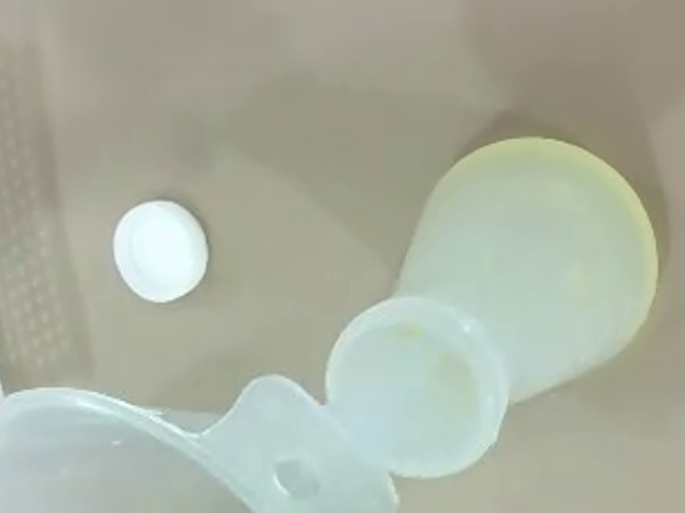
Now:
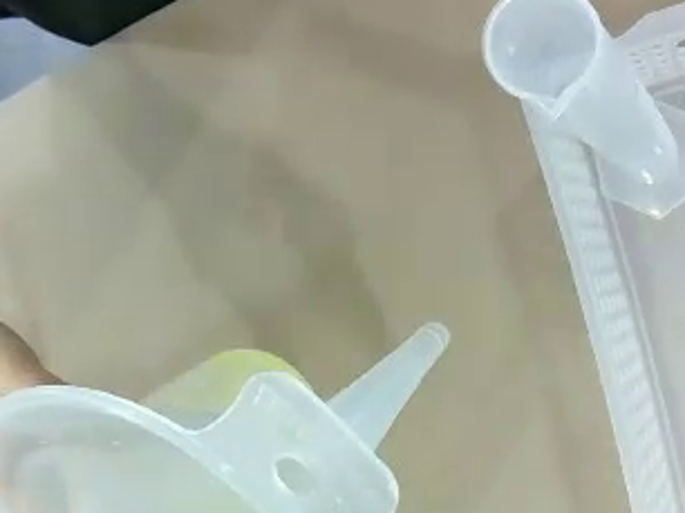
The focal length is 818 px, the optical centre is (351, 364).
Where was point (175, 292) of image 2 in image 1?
[274, 13]
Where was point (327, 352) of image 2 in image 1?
[520, 135]
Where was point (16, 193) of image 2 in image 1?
out of view
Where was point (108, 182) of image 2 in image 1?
out of view
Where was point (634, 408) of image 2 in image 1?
out of view
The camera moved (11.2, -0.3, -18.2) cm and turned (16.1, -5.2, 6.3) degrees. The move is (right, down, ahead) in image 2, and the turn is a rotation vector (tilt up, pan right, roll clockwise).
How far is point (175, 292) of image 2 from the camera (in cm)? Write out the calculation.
Same point in image 1: (274, 13)
Lens distortion: too large to triangulate
Estimated depth ≈ 57.8 cm
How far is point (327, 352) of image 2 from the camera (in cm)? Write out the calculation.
Same point in image 1: (520, 135)
Lens distortion: too large to triangulate
Estimated depth ≈ 52.7 cm
